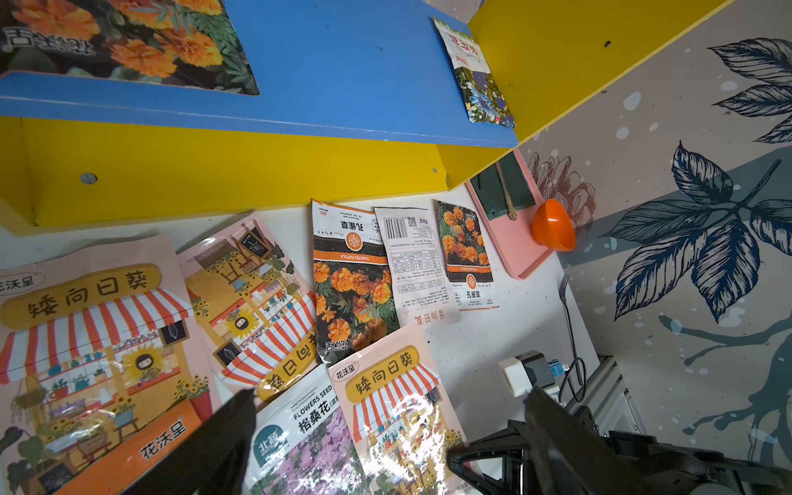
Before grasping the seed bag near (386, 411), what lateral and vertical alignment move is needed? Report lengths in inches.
Left 0.2 in and down 8.1 in.
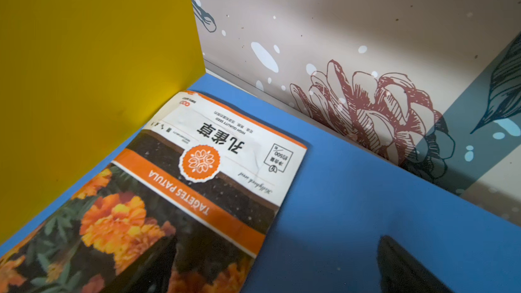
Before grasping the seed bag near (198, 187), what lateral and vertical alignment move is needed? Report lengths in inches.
Left 1.8 in and up 0.1 in.
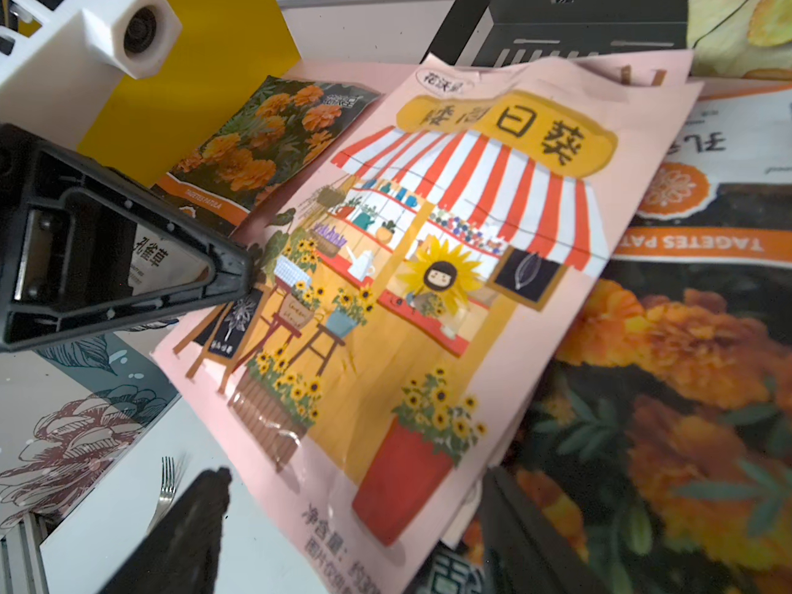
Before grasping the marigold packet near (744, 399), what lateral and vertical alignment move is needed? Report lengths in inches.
Right 3.5 in and up 0.7 in.
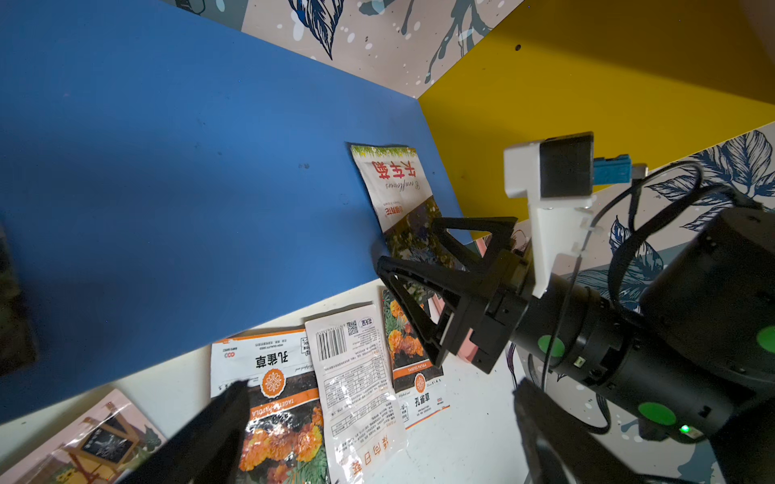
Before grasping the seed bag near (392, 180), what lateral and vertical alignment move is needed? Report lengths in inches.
Right 0.4 in and up 0.5 in.
